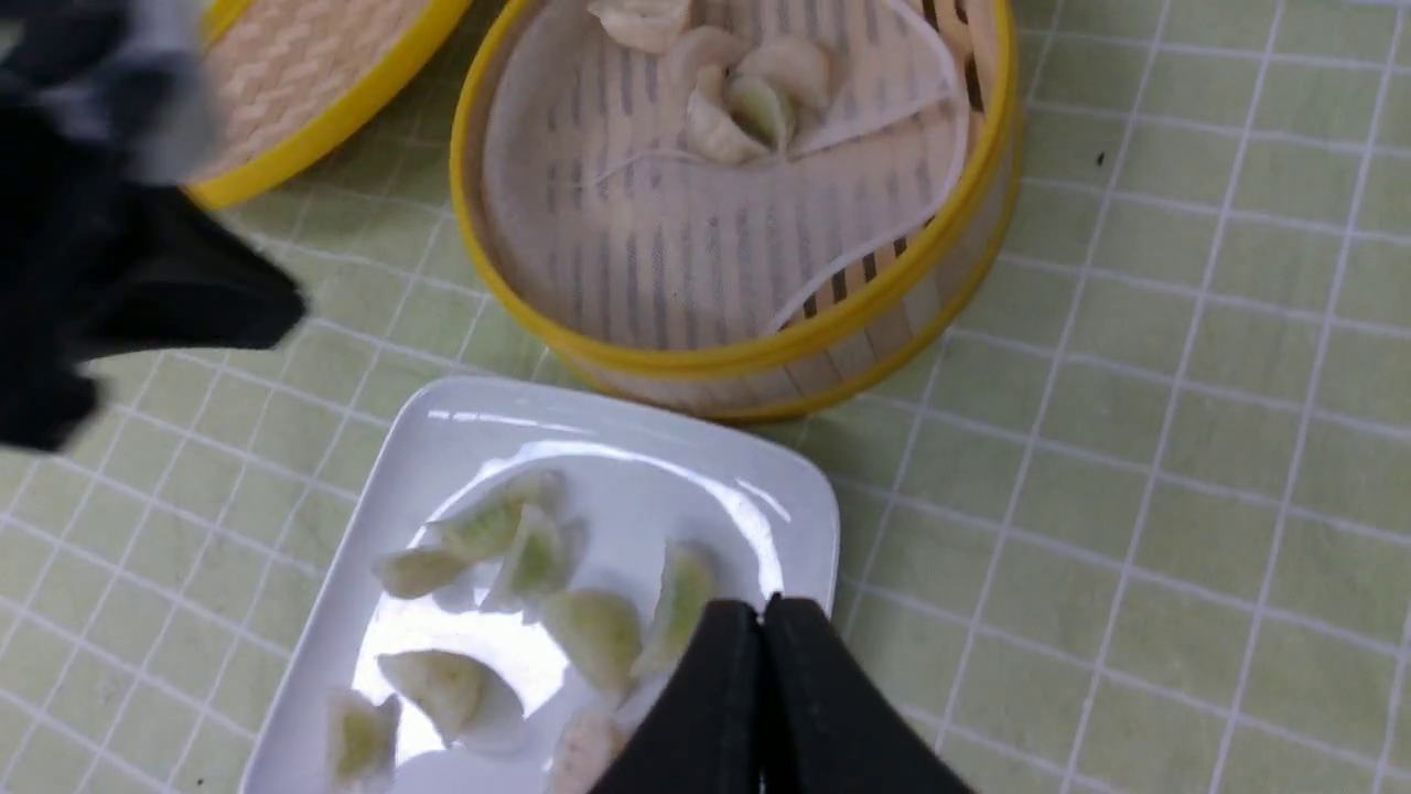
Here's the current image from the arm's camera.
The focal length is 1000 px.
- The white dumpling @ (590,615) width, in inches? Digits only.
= 1.4
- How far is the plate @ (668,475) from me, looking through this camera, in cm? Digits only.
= 45.1
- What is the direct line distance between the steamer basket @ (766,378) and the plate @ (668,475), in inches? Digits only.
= 2.9
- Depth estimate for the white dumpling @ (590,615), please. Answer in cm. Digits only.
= 42.9
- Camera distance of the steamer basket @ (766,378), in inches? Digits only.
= 16.2
